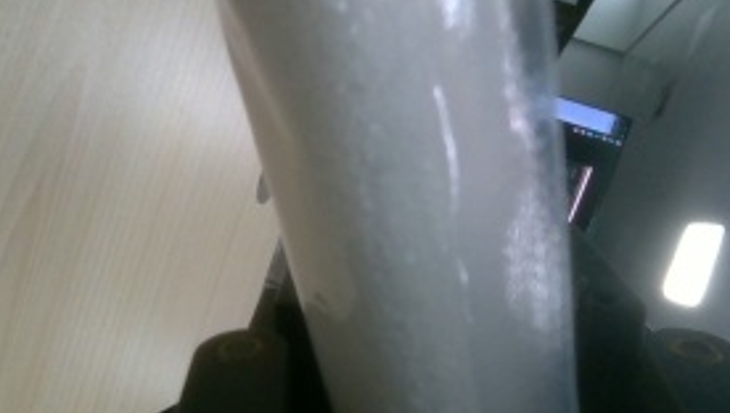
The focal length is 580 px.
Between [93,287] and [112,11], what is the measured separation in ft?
0.447

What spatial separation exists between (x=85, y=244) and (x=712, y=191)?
12.342 feet

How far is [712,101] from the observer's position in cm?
356.1

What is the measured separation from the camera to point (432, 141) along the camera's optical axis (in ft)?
0.198

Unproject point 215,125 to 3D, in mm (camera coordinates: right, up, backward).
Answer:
(-93, 51, -365)

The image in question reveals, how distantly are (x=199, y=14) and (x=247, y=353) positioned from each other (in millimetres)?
268

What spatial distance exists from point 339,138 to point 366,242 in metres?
0.012

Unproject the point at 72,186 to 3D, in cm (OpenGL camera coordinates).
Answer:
(-12.7, 0.9, -25.2)

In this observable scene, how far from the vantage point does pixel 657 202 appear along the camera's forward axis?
379.6cm

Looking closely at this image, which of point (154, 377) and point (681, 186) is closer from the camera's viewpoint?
point (154, 377)

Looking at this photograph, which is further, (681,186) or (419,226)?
(681,186)

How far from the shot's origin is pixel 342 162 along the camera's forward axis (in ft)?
0.202

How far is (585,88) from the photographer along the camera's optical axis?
4.405 m

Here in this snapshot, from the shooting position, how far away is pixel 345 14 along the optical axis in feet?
0.186

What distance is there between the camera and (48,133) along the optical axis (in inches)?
9.01

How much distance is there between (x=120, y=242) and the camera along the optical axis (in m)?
0.303

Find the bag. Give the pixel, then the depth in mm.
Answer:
(416, 165), 61 mm

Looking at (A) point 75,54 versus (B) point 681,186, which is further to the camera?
(B) point 681,186
